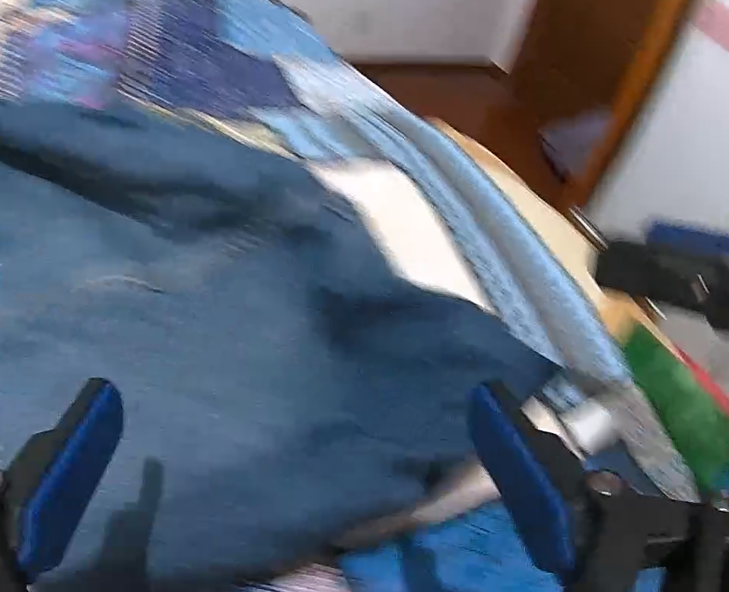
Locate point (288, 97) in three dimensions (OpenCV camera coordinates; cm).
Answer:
(-8.0, -22.1, 48.1)

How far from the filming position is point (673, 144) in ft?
3.36

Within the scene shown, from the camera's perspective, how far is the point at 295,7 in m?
1.33

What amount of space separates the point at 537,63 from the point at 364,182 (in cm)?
188.0

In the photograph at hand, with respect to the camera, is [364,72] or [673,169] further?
[364,72]

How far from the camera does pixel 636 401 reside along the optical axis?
287 millimetres

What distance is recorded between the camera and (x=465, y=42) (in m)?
1.88

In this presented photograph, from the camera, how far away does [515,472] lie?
0.295 ft

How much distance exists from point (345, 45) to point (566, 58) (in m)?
0.94

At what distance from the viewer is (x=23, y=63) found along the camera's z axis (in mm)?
352

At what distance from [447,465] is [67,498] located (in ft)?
0.61

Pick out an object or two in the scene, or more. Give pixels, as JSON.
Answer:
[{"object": "jeans", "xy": [219, 316]}]

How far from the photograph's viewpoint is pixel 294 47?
1.962 ft

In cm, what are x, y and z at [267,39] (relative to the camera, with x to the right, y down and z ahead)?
(-13.0, -36.9, 58.6)

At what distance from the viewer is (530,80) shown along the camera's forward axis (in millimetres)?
1884

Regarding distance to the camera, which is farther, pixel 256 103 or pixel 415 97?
pixel 415 97

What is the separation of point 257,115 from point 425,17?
159.0 cm

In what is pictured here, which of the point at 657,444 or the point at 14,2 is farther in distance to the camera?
the point at 14,2
